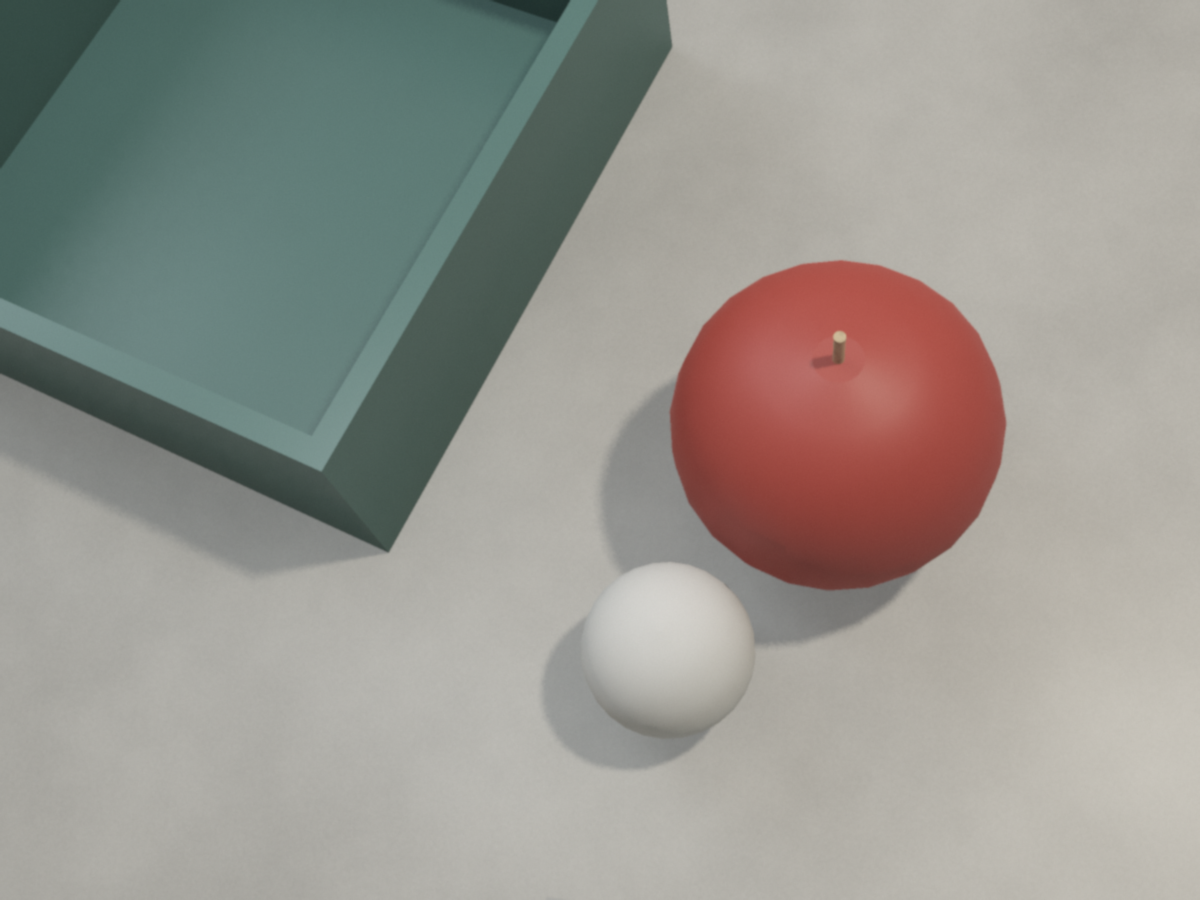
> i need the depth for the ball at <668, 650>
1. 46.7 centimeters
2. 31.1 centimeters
2.
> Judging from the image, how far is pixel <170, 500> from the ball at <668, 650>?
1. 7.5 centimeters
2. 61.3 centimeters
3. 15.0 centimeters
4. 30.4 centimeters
3.
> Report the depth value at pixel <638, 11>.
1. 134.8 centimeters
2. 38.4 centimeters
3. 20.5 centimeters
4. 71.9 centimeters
2.
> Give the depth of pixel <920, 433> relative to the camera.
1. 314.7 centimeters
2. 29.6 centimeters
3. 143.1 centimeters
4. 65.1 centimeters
2.
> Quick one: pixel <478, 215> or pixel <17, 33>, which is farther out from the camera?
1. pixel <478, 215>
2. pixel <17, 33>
2.
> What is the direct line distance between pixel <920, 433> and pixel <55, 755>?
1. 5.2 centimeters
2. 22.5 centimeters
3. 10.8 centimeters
2.
